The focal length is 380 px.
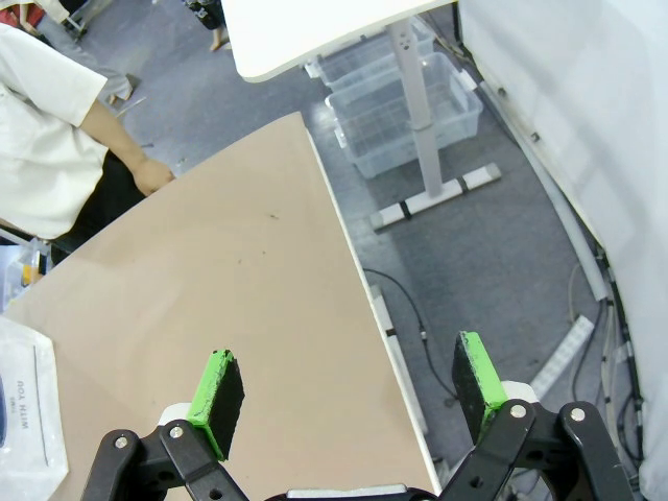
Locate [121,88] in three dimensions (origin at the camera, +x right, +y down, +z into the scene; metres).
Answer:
(-1.554, -1.246, 2.220)

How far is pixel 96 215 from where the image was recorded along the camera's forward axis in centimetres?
71.1

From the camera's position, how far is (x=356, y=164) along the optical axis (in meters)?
1.36

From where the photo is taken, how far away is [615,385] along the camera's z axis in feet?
3.02

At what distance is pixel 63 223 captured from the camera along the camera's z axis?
2.127ft

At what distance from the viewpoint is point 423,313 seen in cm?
119.0

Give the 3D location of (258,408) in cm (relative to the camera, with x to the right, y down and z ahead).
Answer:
(-8.0, 15.8, 36.8)

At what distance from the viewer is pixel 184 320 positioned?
16.84 inches

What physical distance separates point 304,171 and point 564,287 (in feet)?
3.40

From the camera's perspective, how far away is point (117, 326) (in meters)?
0.45

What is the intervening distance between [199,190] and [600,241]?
1136mm

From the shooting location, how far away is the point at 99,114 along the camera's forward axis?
2.022 feet

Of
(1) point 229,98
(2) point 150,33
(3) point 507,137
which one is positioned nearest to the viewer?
(3) point 507,137

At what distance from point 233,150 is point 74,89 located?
1.307ft

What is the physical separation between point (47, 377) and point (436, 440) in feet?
3.48

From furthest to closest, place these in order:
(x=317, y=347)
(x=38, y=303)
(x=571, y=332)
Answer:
1. (x=571, y=332)
2. (x=38, y=303)
3. (x=317, y=347)

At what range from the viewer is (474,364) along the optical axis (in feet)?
0.35

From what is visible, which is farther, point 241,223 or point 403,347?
point 403,347

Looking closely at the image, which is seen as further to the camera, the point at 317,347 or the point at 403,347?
the point at 403,347

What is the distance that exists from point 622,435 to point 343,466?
1131mm

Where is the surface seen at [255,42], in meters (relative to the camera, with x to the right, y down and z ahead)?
(-0.137, -0.373, 0.560)

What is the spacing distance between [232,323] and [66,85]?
0.57 meters

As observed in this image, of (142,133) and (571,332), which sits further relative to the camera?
(142,133)
